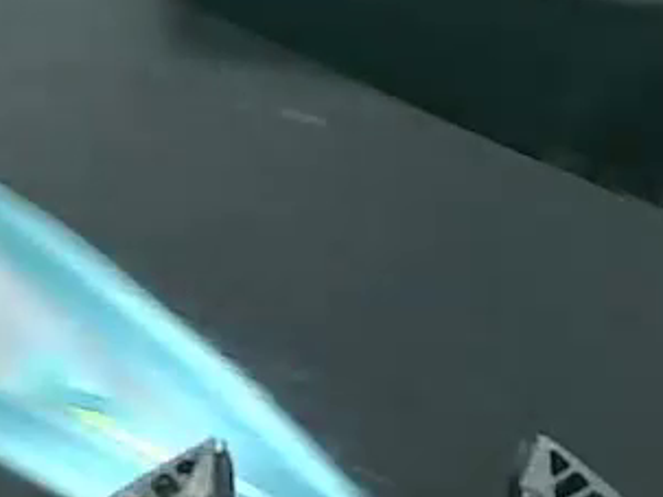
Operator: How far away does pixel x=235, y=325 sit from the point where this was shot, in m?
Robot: About 0.397 metres
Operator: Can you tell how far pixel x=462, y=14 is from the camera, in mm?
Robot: About 571 millimetres
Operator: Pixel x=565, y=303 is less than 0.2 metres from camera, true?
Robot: No
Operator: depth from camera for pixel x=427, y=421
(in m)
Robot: About 0.375 metres
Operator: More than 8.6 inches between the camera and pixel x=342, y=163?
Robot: Yes
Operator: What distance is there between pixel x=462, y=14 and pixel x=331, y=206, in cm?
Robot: About 17.7 centimetres
